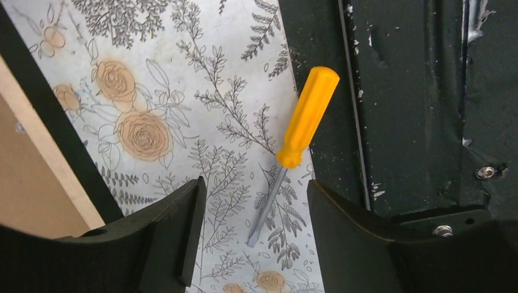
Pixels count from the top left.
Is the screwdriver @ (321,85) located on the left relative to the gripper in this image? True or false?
False
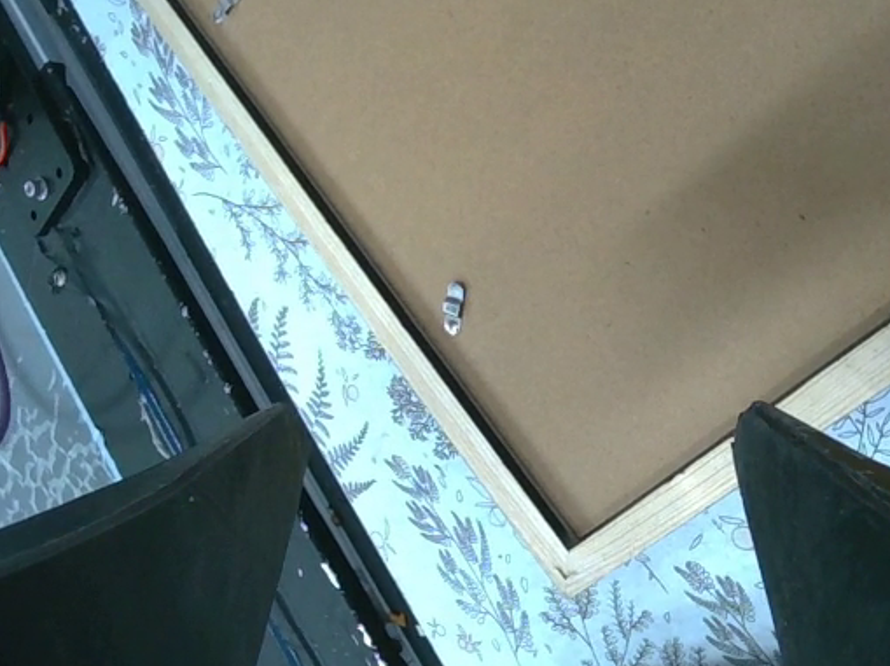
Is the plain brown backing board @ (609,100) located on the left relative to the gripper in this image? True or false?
False
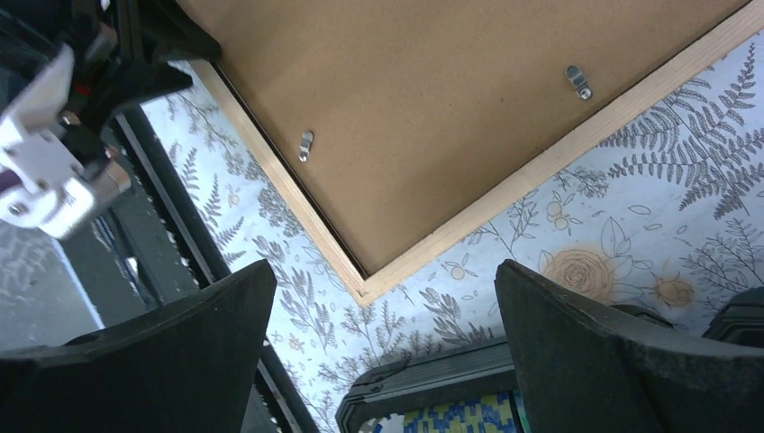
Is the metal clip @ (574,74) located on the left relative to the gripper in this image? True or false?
False
